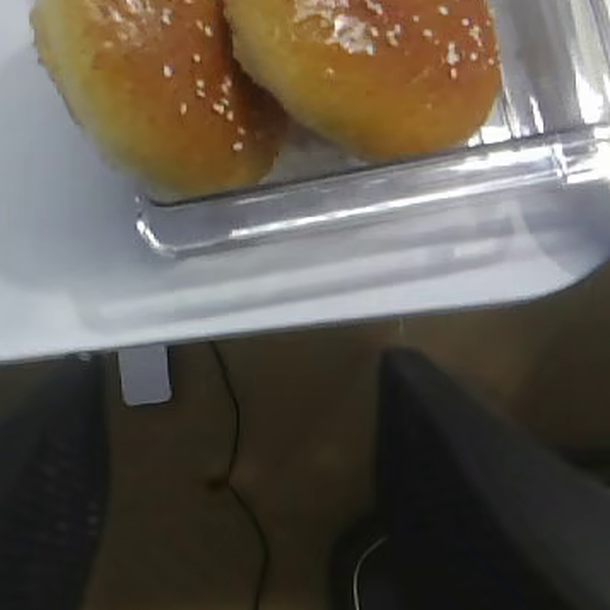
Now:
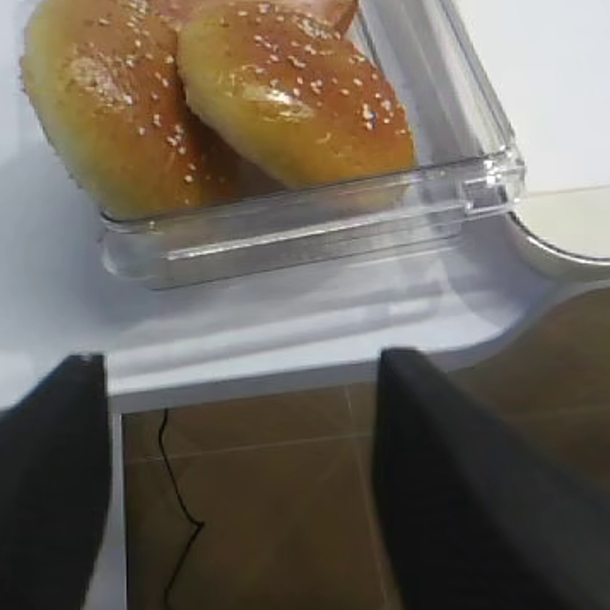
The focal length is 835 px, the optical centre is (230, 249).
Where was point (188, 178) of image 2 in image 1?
[237, 146]
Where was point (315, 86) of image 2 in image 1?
[392, 36]
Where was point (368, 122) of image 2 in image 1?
[452, 68]
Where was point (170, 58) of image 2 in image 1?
out of view
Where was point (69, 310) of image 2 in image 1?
[107, 243]
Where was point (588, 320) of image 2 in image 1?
out of view
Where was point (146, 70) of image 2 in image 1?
[185, 23]
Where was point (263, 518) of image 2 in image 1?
hidden
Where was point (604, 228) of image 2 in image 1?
out of view
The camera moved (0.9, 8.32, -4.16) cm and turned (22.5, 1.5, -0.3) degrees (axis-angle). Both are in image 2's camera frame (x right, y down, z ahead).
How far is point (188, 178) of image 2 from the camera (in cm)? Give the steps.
Match in image 1: (237, 146)
Lens distortion: small
Corrected for the turn = (237, 146) rotated by (-22.5, -1.5, 0.3) degrees = (214, 480)
Shift in y = 480 − 178 = 302 px
Pixels from centre = 480 − 249 = 231 px
Depth = (focal length × move down − pixels from centre × move ahead) ÷ shift = (835 × 8.32 − 231 × (-4.16)) ÷ 302 = (6947.2 − (-960.96)) ÷ 302 = 7908.16 ÷ 302 = 26.2 cm
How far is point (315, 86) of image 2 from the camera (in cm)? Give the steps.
Match in image 1: (392, 36)
Lens distortion: small
Corrected for the turn = (392, 36) rotated by (-22.5, -1.5, 0.3) degrees = (366, 370)
Shift in y = 370 − 86 = 284 px
Pixels from centre = 370 − 249 = 121 px
Depth = (focal length × move down − pixels from centre × move ahead) ÷ shift = (835 × 8.32 − 121 × (-4.16)) ÷ 284 = (6947.2 − (-503.36)) ÷ 284 = 7450.56 ÷ 284 = 26.2 cm
